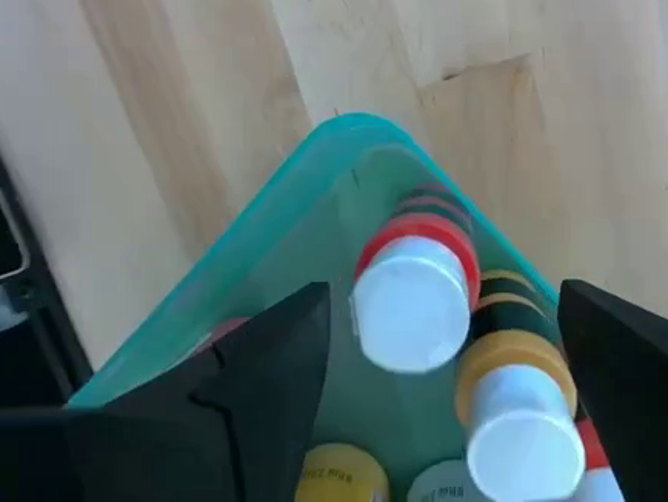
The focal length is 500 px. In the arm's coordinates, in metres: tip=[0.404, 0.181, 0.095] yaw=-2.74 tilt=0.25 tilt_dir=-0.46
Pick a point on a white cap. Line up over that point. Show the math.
White cap: at (410, 304)
Where the gripper would land: (458, 305)
Offset right in the image: about -0.011 m
Offset up in the image: about 0.000 m
Image right, in the arm's axes = (cos(yaw), sin(yaw)) = (cos(-2.74), sin(-2.74)) = (-0.920, -0.391)
Image up, in the arm's axes = (-sin(yaw), cos(yaw)) = (0.391, -0.920)
Move = offset right * image right + offset up * image up = -0.011 * (-0.920, -0.391) + 0.000 * (0.391, -0.920) = (0.010, 0.004) m
Goal = tip + move = (0.404, 0.181) + (0.010, 0.004) = (0.414, 0.185) m
Distance to move = sqrt(0.010^2 + 0.004^2) = 0.011 m
Lined up before the move (within 0.02 m)? 0.011 < 0.02, so yes
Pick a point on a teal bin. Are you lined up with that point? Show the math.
Teal bin: at (291, 245)
Where the gripper would land: (458, 305)
Offset right in the image: about -0.079 m
Offset up in the image: about -0.011 m, after correcting for the viewing angle (in raw pixels, the point is above the landing spot)
Image right, in the arm's axes = (cos(yaw), sin(yaw)) = (cos(-2.74), sin(-2.74)) = (-0.920, -0.391)
Image up, in the arm's axes = (-sin(yaw), cos(yaw)) = (0.391, -0.920)
Move = offset right * image right + offset up * image up = -0.079 * (-0.920, -0.391) + (-0.011) * (0.391, -0.920) = (0.068, 0.041) m
Goal = tip + move = (0.404, 0.181) + (0.068, 0.041) = (0.472, 0.222) m
Distance to move = sqrt(0.068^2 + 0.041^2) = 0.079 m
Lined up (within 0.02 m)? 0.079 >= 0.02, so no
